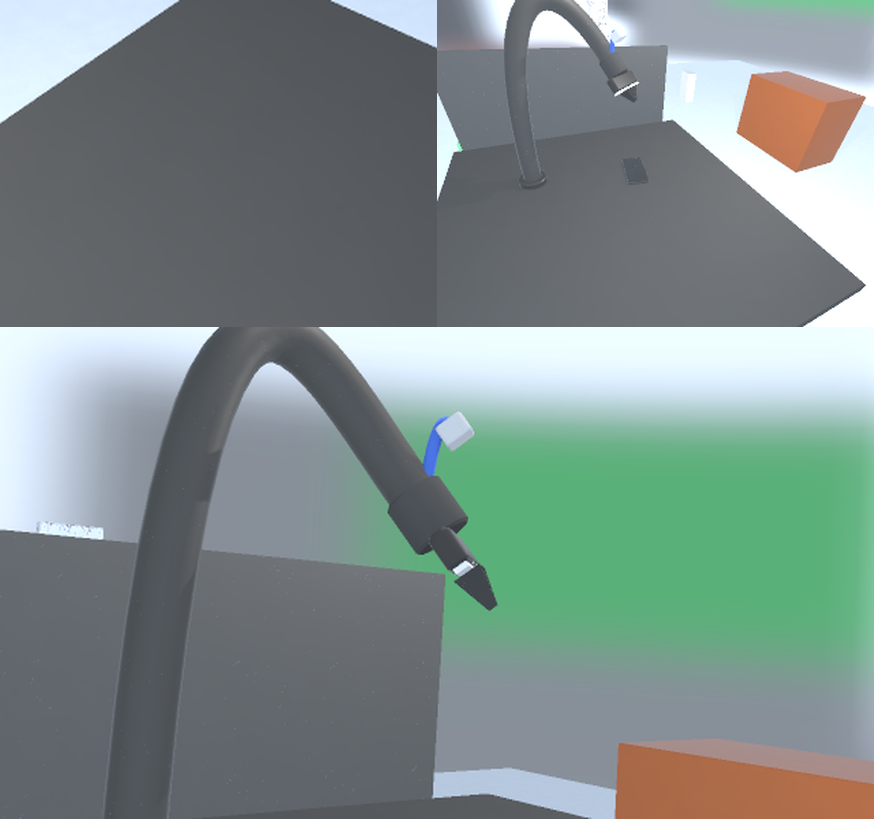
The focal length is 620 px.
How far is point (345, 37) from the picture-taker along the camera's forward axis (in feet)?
2.46

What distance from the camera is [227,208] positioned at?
1.856ft

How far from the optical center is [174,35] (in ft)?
2.38

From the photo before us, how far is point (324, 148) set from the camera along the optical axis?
62.8 centimetres

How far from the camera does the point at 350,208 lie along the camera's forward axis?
58.2 cm

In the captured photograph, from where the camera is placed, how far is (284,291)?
0.52m

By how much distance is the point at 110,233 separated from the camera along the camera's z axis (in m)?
0.53

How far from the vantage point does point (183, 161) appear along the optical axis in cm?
59.8

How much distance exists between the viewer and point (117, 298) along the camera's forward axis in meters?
0.49
